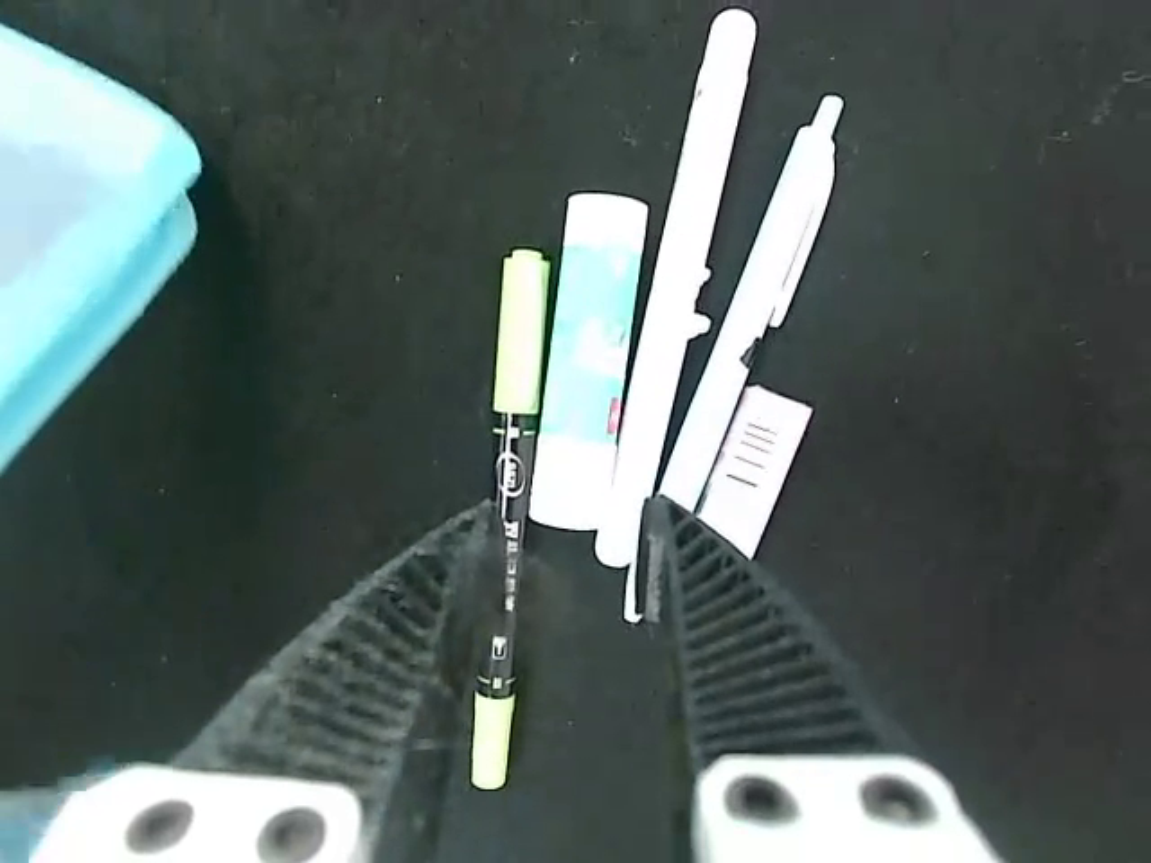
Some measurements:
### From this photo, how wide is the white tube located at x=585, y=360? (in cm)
About 2.0 cm

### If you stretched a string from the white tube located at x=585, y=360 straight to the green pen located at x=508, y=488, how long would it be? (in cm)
About 3.8 cm

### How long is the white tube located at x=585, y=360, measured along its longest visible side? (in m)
About 0.083 m

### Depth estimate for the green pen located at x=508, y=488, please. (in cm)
About 20.7 cm

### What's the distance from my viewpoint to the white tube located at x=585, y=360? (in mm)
About 199 mm

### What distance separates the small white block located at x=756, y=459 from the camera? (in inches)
About 8.6 in

